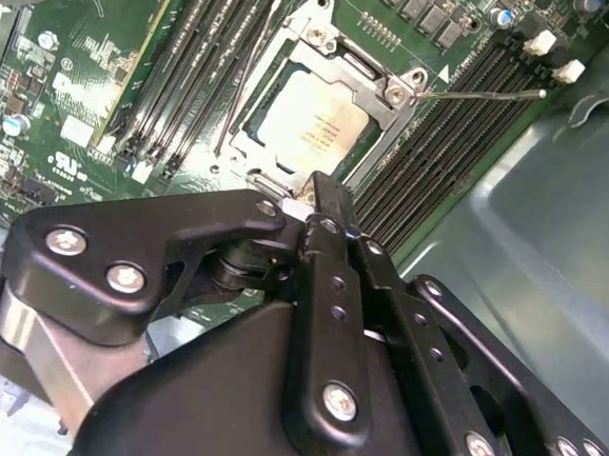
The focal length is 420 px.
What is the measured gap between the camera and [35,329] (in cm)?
6.7

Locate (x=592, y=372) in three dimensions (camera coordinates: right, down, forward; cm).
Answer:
(9.1, 4.6, 13.3)

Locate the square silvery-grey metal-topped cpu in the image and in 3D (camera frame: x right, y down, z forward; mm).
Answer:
(313, 122), at (4, -51, 201)

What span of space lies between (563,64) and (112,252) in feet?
0.665

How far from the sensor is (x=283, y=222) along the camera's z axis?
0.118 metres

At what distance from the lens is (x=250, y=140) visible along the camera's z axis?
8.05 inches

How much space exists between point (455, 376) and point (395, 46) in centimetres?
16.1

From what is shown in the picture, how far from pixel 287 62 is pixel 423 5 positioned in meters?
0.064

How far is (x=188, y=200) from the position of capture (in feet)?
0.323

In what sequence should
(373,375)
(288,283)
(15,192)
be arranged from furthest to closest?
(15,192) > (288,283) > (373,375)

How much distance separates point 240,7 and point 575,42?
0.158 m

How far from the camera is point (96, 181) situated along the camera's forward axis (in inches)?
8.59

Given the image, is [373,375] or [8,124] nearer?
[373,375]

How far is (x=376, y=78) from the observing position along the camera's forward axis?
19.8cm

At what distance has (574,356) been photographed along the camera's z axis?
0.140 meters

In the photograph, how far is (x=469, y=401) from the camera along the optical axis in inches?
3.00

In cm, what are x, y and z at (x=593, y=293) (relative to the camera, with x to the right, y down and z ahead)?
(10.1, 2.3, 14.7)

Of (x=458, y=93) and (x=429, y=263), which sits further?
(x=429, y=263)
